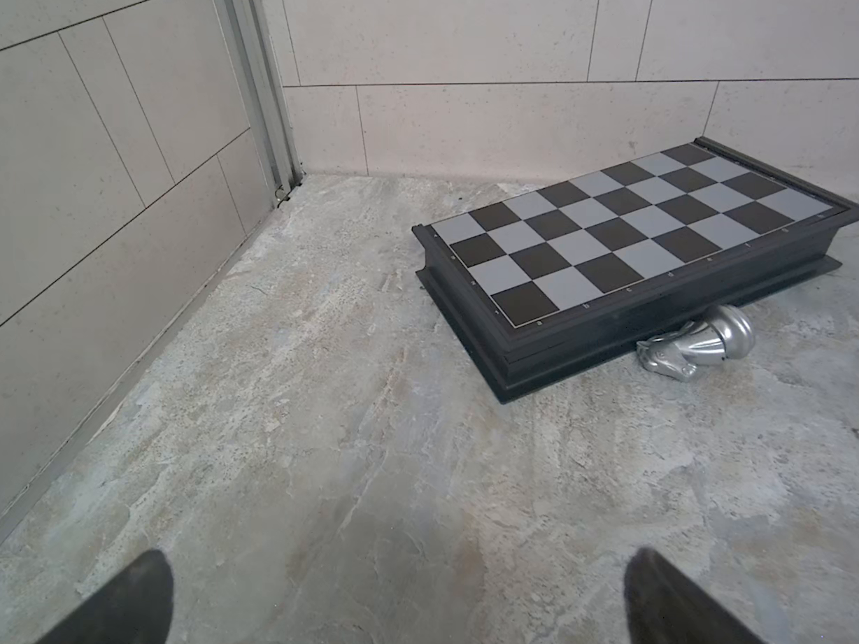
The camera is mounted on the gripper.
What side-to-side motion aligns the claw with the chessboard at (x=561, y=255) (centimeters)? right: 10.3
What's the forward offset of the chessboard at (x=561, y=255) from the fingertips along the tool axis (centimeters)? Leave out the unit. 20.4
